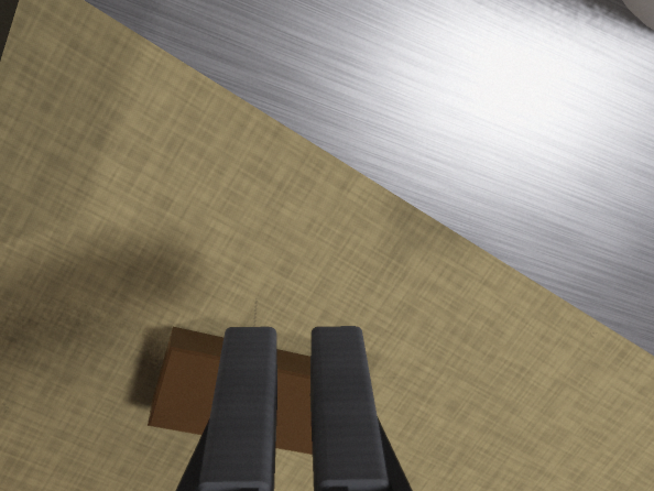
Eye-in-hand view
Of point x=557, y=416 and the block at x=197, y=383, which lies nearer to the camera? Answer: block at x=197, y=383
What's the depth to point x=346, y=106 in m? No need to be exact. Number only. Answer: 0.17
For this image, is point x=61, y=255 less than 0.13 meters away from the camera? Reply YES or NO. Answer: NO
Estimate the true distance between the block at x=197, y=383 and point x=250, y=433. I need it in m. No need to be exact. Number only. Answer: 0.08
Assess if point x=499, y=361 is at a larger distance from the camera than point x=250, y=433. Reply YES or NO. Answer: YES
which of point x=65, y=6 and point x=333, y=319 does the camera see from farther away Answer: point x=333, y=319
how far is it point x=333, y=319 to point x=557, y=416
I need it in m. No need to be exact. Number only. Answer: 0.09
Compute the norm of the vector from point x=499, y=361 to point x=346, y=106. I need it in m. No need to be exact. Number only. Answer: 0.10
